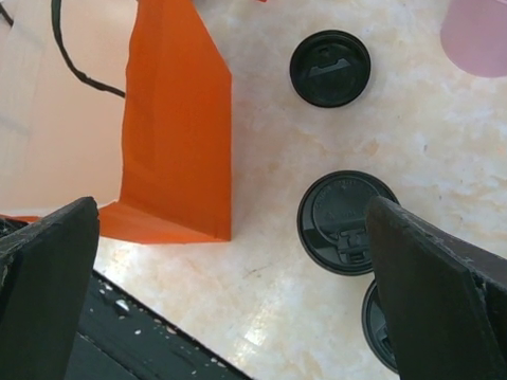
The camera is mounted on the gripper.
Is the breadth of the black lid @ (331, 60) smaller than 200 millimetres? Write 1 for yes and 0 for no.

1

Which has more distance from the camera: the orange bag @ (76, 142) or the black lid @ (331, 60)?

the black lid

